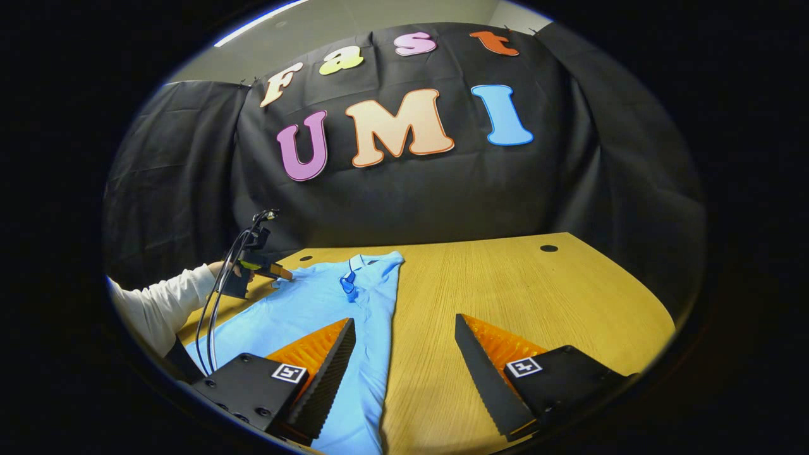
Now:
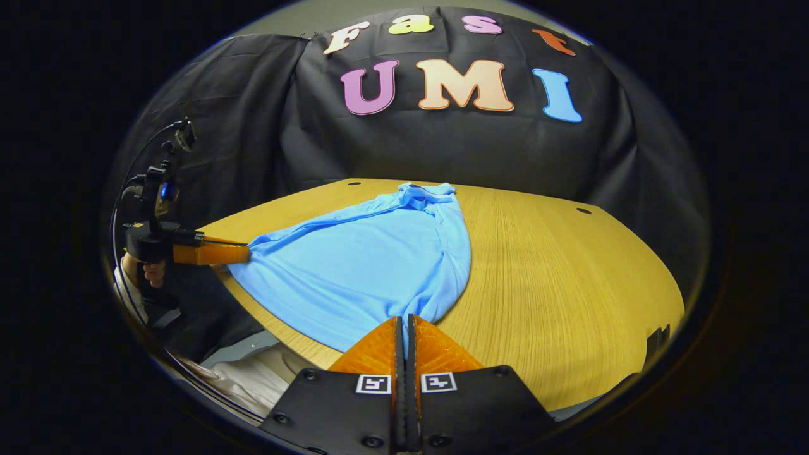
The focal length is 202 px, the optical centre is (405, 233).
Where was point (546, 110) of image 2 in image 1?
[491, 137]
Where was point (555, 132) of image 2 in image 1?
[504, 162]
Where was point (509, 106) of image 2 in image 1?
[449, 144]
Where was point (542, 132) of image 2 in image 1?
[489, 166]
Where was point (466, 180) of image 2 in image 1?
[418, 239]
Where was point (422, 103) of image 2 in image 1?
[355, 161]
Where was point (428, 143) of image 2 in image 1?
[369, 205]
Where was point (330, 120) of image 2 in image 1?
[274, 188]
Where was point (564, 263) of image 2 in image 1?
hidden
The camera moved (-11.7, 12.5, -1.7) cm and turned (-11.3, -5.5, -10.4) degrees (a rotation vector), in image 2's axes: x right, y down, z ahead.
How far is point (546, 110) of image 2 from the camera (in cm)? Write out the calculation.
In image 1: (491, 137)
Lens distortion: too large to triangulate
Depth by eye ≈ 47.6 cm
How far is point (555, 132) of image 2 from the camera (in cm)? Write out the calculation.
In image 1: (504, 162)
Lens distortion: too large to triangulate
Depth by eye ≈ 50.4 cm
